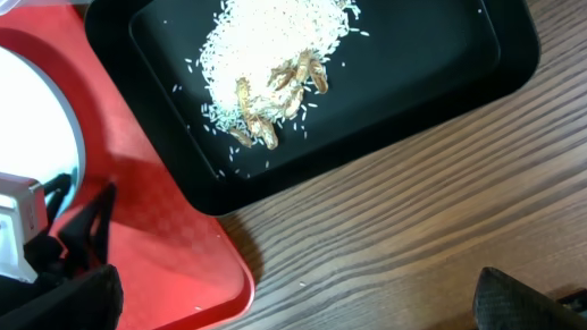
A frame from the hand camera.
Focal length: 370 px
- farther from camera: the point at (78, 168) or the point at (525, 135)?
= point at (78, 168)
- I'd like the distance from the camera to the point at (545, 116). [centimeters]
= 26.5
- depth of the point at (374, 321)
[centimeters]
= 36.2
